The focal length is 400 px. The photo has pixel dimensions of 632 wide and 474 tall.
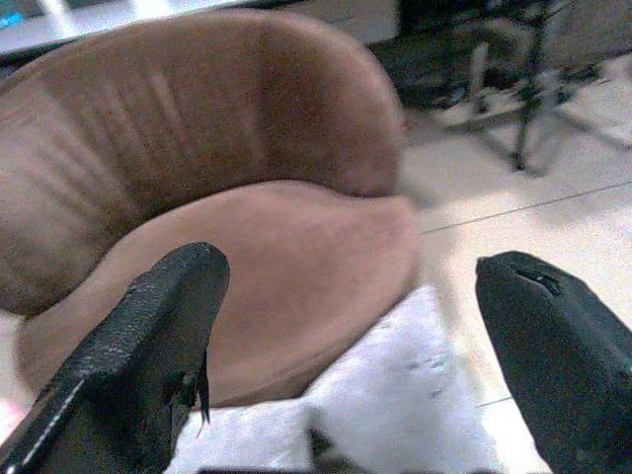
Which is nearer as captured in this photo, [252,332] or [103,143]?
[252,332]

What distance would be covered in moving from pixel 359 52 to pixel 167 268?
792mm

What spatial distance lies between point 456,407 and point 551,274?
57.2 cm

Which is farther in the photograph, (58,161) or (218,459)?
(58,161)

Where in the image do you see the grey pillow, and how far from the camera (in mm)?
(405, 395), 551 mm

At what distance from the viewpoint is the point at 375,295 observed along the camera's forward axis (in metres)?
0.62

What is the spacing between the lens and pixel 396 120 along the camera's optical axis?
0.76 metres

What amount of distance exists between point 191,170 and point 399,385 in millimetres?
632

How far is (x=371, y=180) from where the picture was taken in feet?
2.67

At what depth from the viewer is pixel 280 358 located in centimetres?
56.3

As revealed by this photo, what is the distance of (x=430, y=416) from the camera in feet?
1.82

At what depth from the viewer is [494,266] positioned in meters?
0.10

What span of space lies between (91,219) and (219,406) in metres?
0.50

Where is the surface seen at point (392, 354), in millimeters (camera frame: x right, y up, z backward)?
(108, -166, -569)

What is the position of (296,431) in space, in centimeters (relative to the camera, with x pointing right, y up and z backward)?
(-2.3, -23.6, -48.8)

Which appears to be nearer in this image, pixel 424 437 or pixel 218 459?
pixel 218 459

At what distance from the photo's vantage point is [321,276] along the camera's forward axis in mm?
649

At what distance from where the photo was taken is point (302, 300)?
0.62 metres
